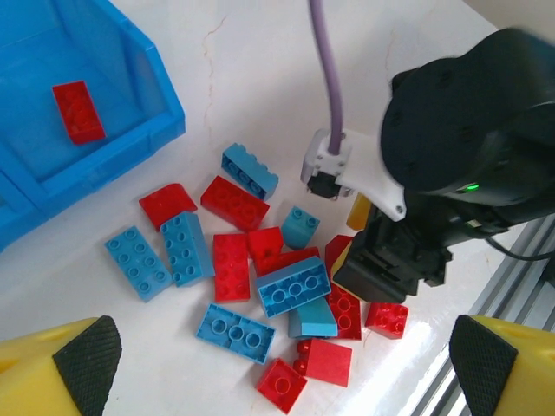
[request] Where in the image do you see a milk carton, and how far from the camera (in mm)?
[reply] No milk carton visible.
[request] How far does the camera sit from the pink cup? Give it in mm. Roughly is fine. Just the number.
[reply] Not found.
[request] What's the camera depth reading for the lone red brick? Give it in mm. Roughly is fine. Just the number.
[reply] 346
